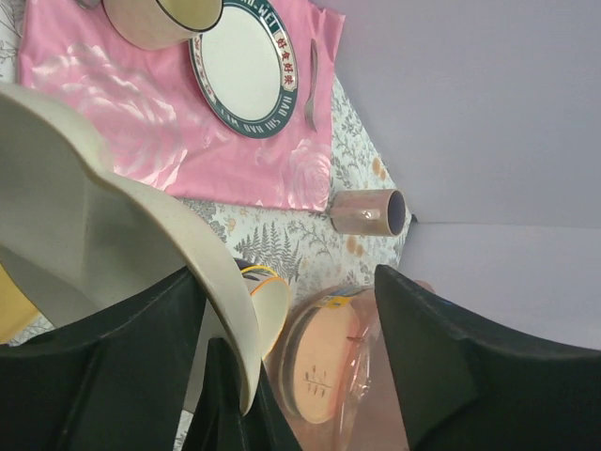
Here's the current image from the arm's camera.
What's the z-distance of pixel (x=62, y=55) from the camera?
32.5 centimetres
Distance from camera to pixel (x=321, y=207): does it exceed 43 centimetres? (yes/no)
Yes
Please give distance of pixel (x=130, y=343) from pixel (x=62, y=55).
34.7 centimetres
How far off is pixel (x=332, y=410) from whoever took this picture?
66.2 centimetres
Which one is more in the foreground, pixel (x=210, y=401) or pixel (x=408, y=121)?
Pixel (x=210, y=401)
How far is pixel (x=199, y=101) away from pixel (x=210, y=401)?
36.3 centimetres
